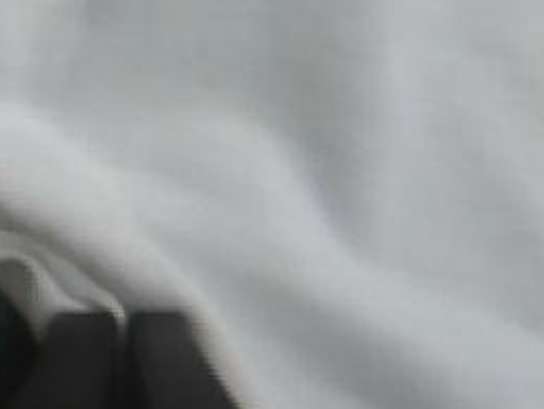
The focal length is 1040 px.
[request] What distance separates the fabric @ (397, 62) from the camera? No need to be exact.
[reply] 5 inches
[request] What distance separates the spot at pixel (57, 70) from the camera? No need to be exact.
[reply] 5 inches
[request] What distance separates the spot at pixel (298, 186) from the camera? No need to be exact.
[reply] 5 inches
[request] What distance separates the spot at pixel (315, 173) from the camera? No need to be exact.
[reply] 5 inches
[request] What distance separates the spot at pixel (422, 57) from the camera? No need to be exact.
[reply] 5 inches
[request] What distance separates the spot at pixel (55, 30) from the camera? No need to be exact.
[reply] 5 inches
